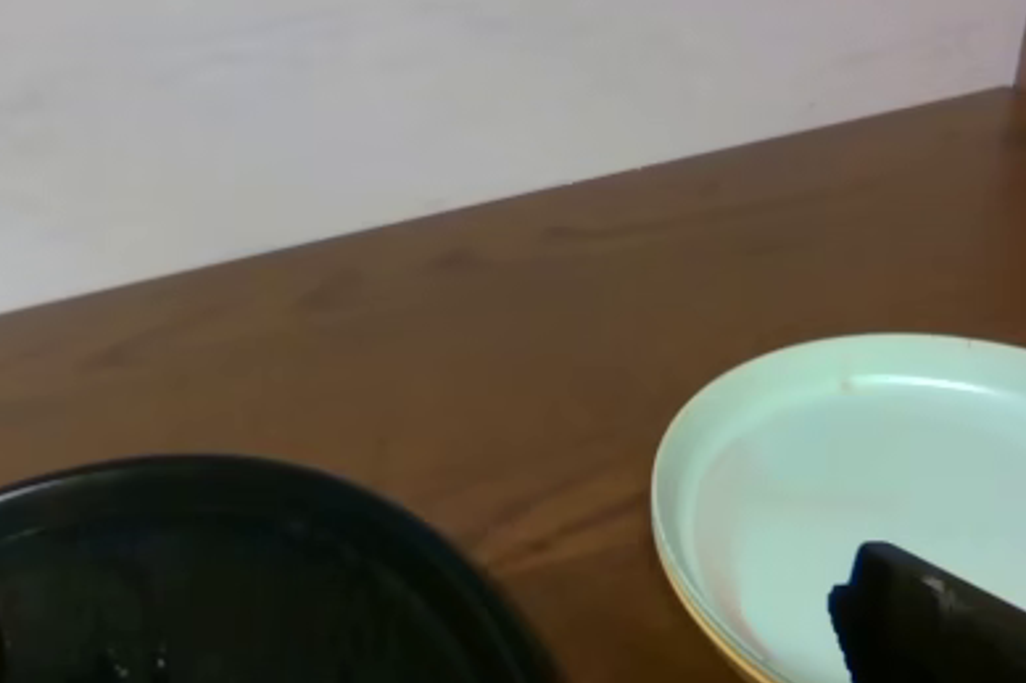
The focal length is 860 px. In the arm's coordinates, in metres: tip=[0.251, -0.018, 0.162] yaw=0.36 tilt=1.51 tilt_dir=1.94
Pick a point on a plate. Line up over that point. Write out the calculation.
Plate: at (964, 449)
Where the gripper would land: below the image
Error right in the image ≈ 0.183 m
Error up in the image ≈ 0.185 m
Image right, in the arm's axes = (cos(yaw), sin(yaw)) = (cos(0.36), sin(0.36)) = (0.936, 0.352)
Image up, in the arm's axes = (-sin(yaw), cos(yaw)) = (-0.352, 0.936)
Move = error right · image right + error up · image up = 0.183 · (0.936, 0.352) + 0.185 · (-0.352, 0.936) = (0.106, 0.238) m
Goal = tip + move = (0.251, -0.018) + (0.106, 0.238) = (0.357, 0.220) m
Length of the move = √(0.106² + 0.238²) = 0.261 m
Lined up already (within 0.02 m)? 0.261 ≥ 0.02, so no
